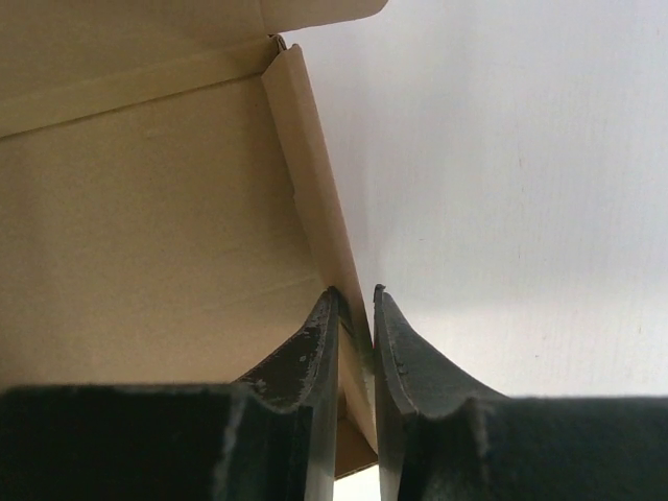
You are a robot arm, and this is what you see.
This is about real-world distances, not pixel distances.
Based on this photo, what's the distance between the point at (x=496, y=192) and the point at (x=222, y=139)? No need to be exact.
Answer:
Around 10cm.
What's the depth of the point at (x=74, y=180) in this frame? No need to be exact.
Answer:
Around 14cm.
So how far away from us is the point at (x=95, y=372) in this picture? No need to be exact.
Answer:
Around 16cm.
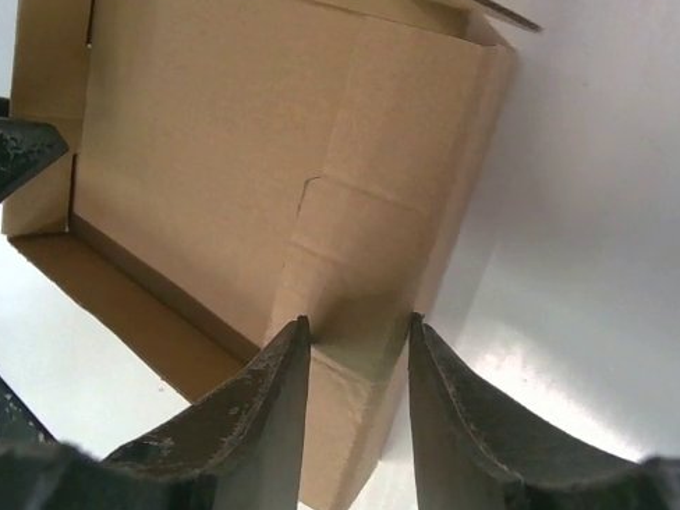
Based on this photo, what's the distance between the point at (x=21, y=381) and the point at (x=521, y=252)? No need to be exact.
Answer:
Around 32cm.
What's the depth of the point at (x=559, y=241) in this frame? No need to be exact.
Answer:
Around 15cm.
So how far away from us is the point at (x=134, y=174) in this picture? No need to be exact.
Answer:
Around 26cm.
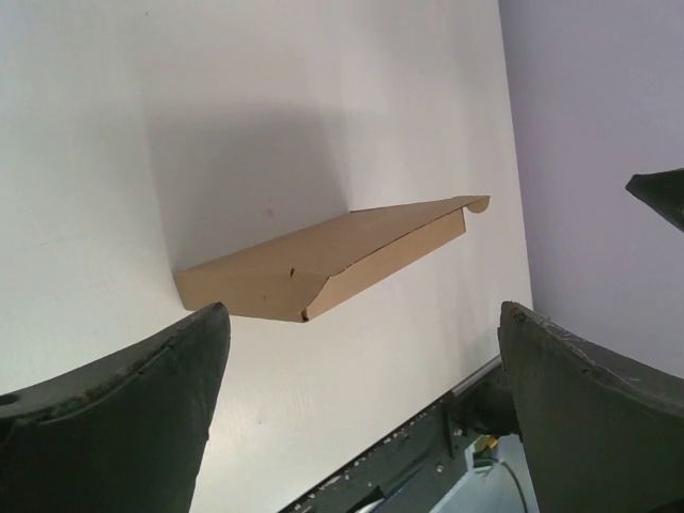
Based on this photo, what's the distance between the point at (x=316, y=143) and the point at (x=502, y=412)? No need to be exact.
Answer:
Around 43cm.
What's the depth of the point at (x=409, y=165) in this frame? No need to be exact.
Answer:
Around 57cm.
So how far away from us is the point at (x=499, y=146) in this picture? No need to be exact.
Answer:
Around 77cm.
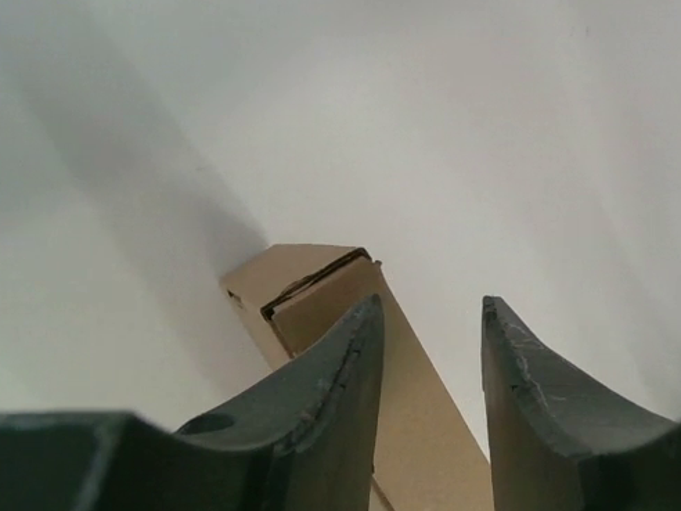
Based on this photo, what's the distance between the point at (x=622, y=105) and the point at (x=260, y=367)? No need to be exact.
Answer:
Around 33cm.
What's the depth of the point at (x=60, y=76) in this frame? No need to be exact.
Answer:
Around 25cm.
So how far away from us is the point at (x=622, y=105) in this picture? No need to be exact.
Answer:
Around 42cm.
